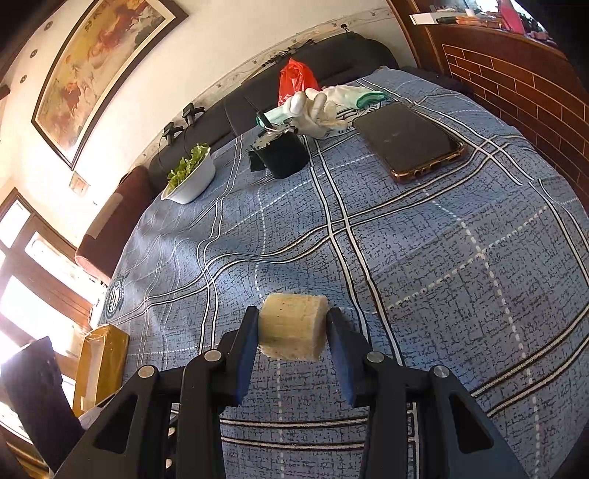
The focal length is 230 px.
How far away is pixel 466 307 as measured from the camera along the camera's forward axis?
0.309ft

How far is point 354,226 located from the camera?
6.64 inches

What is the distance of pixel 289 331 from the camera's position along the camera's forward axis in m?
0.11

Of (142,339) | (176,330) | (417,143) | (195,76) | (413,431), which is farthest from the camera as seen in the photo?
(195,76)

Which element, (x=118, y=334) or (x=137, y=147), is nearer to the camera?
(x=118, y=334)

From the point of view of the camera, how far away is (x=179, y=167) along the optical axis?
0.45 meters

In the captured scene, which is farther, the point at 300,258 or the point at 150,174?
the point at 150,174

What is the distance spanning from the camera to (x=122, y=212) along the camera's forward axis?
4.267ft

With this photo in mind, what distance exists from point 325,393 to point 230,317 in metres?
0.11

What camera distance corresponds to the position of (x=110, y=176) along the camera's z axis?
1.60 m

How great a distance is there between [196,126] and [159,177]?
48.9 centimetres

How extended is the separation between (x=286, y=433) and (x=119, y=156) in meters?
2.29

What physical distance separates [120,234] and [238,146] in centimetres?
133.6

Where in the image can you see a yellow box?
(99, 365)

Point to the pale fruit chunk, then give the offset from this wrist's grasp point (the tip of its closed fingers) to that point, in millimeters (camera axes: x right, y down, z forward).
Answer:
(293, 326), offset (0, -1, -22)

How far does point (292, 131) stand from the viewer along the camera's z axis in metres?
0.25

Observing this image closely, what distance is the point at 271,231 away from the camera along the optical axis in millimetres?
233

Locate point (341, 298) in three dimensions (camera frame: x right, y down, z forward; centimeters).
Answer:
(3.2, 2.8, 14.2)

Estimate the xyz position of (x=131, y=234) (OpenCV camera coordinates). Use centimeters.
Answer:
(-51.7, -6.3, 60.4)
